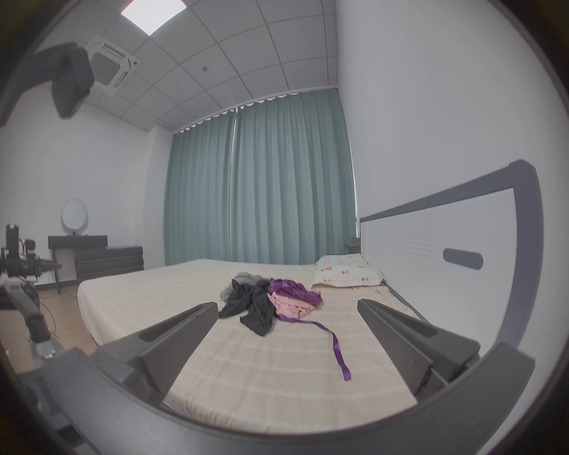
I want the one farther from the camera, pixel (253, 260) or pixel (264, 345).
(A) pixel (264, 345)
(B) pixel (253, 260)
(B) pixel (253, 260)
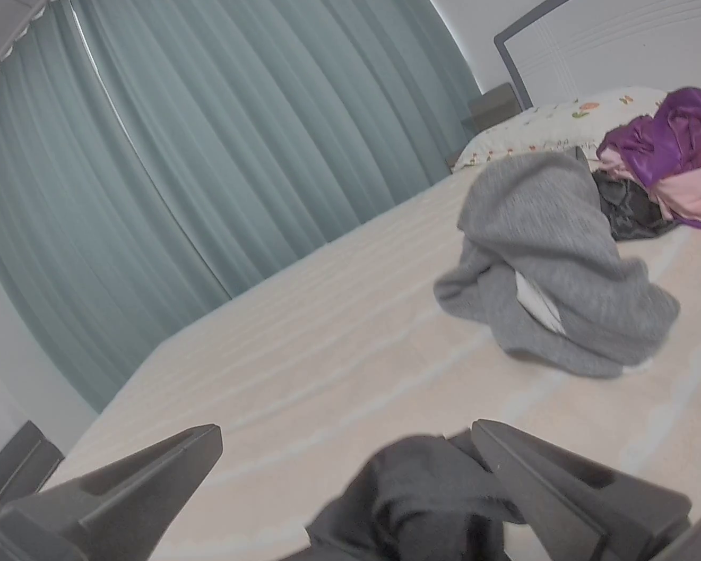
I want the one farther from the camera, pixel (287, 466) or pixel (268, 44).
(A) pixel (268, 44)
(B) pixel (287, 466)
(A) pixel (268, 44)
